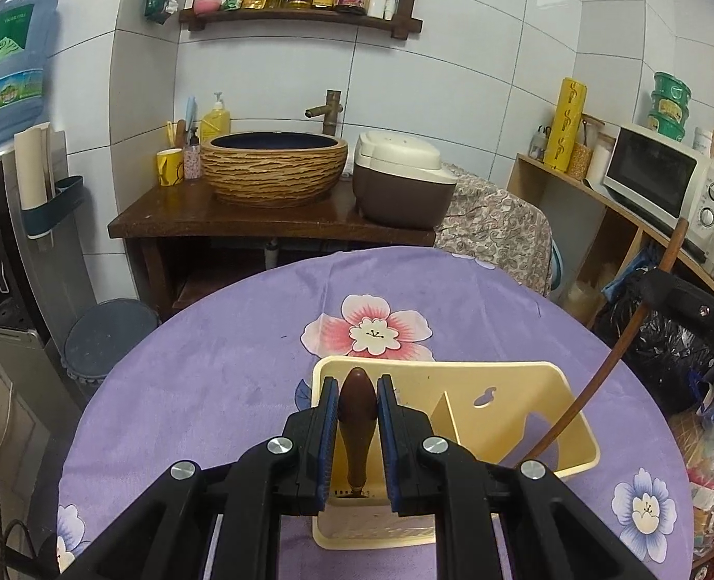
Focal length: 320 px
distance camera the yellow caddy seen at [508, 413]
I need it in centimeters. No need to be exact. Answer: Maybe 18 cm.
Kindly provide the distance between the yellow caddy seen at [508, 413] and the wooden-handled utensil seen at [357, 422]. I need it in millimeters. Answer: Estimated: 122 mm.
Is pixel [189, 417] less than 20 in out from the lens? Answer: Yes.
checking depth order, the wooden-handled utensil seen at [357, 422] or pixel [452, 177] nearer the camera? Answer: the wooden-handled utensil seen at [357, 422]
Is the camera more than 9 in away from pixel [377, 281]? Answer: Yes.
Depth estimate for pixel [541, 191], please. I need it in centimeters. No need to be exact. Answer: 115 cm, roughly.
